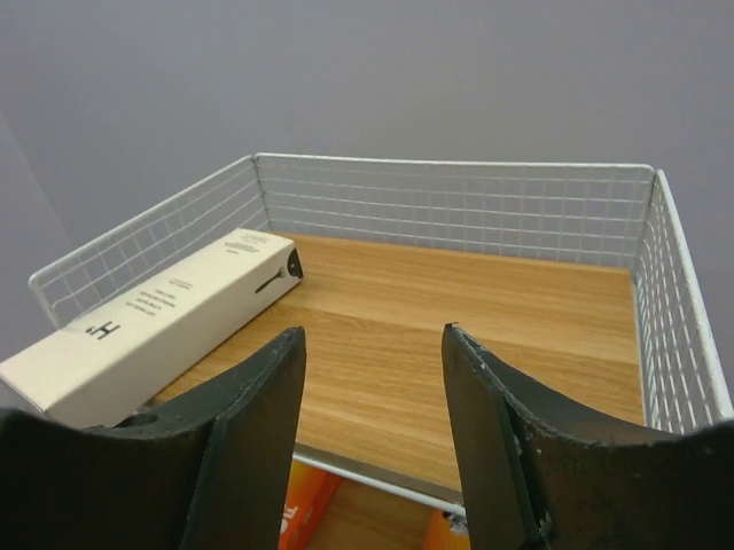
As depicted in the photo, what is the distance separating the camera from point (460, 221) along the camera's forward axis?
0.33 metres

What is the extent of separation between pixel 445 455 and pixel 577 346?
0.10m

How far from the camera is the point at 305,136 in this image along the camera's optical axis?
0.44m

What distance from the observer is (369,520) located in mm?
337

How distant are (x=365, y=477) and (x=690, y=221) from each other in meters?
0.31

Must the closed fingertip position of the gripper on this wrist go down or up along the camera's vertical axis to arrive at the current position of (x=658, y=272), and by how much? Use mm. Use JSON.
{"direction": "up", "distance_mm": 23}

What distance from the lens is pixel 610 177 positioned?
271mm

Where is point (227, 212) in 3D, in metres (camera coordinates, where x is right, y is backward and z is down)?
(-0.117, -0.354, -0.055)

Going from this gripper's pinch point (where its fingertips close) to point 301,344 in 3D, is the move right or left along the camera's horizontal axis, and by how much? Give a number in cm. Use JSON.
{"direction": "left", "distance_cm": 2.1}

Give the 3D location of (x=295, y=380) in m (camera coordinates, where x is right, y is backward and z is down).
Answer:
(-0.023, -0.127, 0.028)

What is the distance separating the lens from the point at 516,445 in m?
0.07

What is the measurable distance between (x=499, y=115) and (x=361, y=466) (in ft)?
0.94

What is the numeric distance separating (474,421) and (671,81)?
0.32m

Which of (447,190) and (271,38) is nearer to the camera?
(447,190)

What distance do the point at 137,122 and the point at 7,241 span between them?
26.7 centimetres

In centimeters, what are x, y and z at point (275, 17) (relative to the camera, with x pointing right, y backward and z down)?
(-8.6, -38.4, -22.8)

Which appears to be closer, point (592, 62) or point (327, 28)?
point (592, 62)

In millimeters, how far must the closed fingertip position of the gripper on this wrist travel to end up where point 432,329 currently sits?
120

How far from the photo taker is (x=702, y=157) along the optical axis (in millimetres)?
316

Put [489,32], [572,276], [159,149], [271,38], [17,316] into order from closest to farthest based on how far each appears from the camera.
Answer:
1. [572,276]
2. [489,32]
3. [271,38]
4. [159,149]
5. [17,316]

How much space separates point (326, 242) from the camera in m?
0.37

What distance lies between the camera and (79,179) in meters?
0.59

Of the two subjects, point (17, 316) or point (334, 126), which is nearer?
point (334, 126)

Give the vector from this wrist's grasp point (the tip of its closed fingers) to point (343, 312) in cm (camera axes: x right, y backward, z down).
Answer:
(-1.9, -13.7, 0.1)

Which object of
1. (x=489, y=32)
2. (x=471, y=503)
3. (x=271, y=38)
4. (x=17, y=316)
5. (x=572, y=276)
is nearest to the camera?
(x=471, y=503)

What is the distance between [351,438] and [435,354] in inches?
2.66

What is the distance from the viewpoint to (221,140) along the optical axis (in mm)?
476
